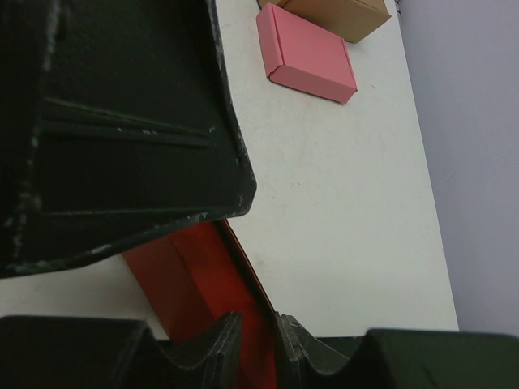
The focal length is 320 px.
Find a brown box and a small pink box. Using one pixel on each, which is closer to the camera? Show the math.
Brown box: at (352, 19), depth ≈ 36.8 cm
Small pink box: at (305, 57), depth ≈ 32.8 cm
Comparison: 32.8 < 36.8
Closer to the camera: small pink box
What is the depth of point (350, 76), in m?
0.363
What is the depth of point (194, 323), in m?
0.153
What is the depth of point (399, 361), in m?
0.034
